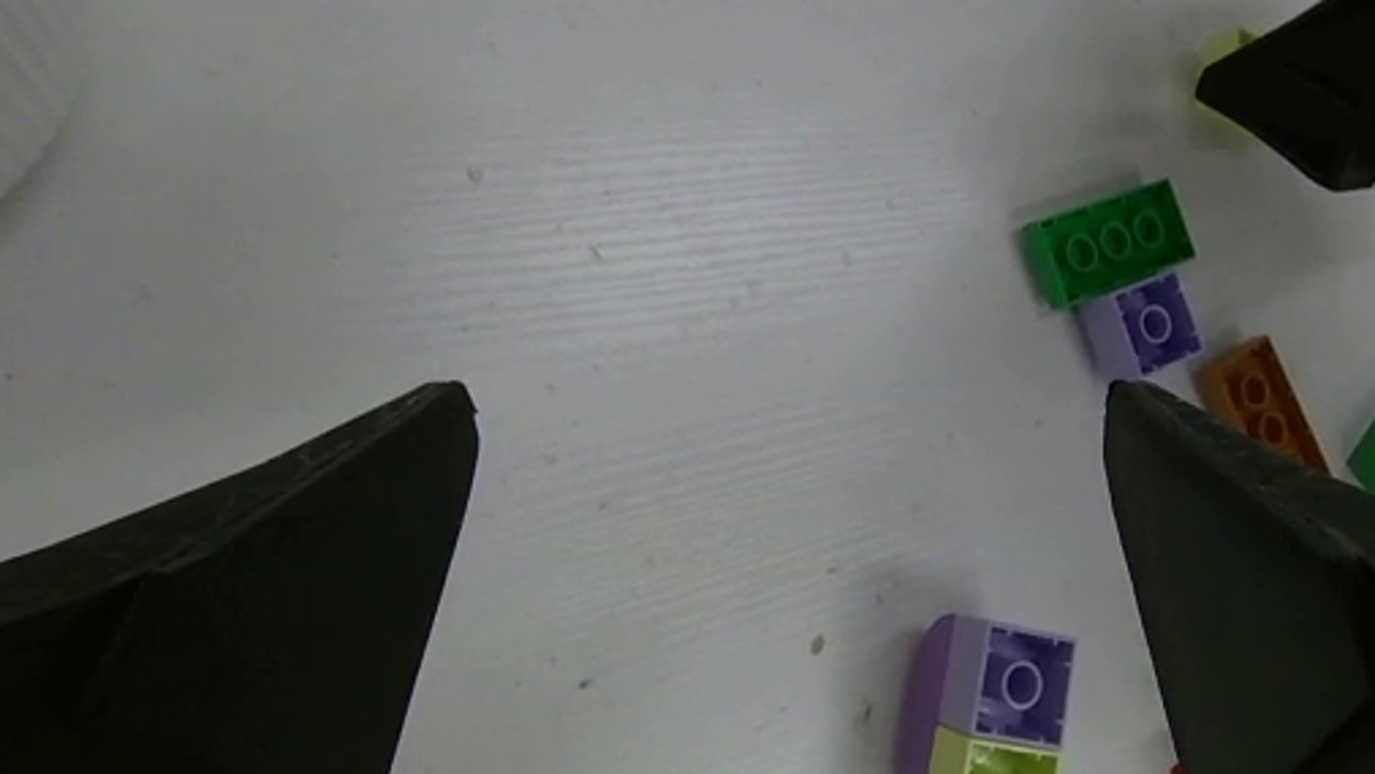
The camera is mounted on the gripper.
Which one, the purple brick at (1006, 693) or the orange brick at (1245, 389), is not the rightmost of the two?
the purple brick
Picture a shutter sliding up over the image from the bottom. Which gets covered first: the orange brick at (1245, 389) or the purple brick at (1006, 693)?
the purple brick
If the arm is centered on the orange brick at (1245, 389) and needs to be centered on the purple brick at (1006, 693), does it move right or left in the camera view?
left
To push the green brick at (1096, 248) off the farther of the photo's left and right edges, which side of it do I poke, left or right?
right
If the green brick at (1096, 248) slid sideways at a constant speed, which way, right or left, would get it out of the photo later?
left
